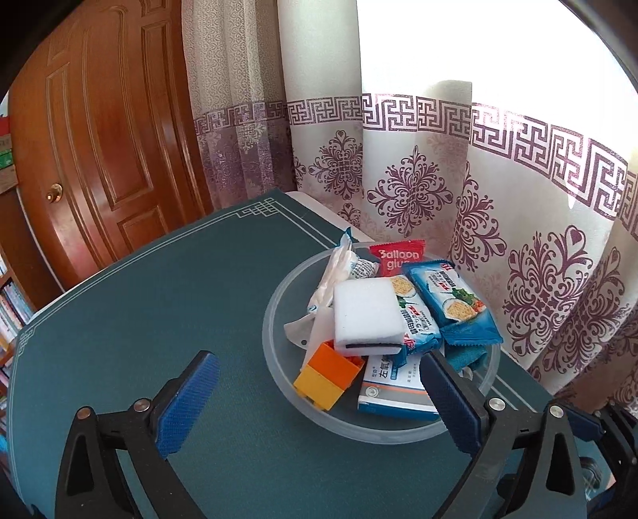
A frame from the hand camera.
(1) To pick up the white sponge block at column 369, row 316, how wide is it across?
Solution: The white sponge block at column 369, row 316 is approximately 44 mm in width.
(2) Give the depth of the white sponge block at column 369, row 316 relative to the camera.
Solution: The estimated depth of the white sponge block at column 369, row 316 from the camera is 155 mm.
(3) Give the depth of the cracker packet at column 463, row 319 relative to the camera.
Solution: The distance from the camera to the cracker packet at column 463, row 319 is 165 mm.
